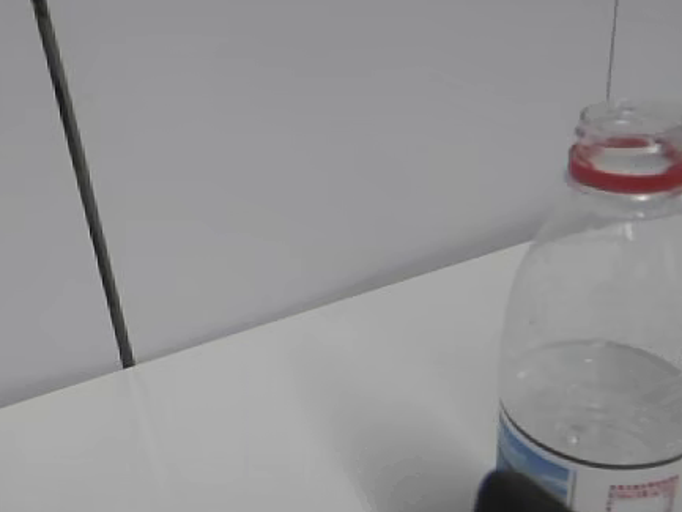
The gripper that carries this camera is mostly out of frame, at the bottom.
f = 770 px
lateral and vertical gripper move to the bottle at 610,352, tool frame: right by 11.7 centimetres and down by 2.9 centimetres
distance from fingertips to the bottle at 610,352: 17.4 centimetres
